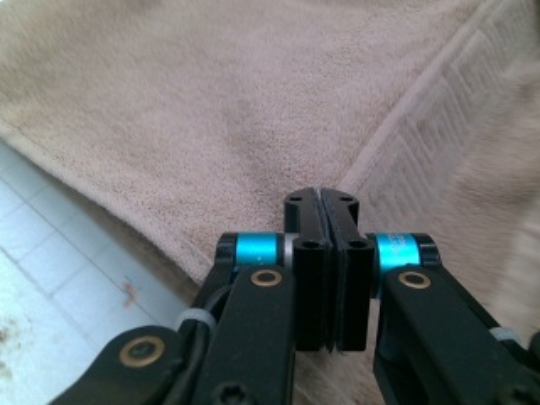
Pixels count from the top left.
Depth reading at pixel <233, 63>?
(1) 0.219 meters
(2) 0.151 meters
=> 1
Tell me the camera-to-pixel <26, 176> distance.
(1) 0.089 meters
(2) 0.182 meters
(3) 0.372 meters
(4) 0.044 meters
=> 2
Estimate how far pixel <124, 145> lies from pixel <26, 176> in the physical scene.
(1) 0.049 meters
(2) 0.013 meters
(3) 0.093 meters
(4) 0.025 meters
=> 1
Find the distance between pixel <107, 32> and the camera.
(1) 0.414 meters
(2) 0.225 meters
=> 2
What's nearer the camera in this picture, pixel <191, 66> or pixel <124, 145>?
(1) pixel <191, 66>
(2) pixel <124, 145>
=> 2
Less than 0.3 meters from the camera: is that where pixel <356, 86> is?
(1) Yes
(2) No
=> 1
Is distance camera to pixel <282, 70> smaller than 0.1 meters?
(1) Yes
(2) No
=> 2
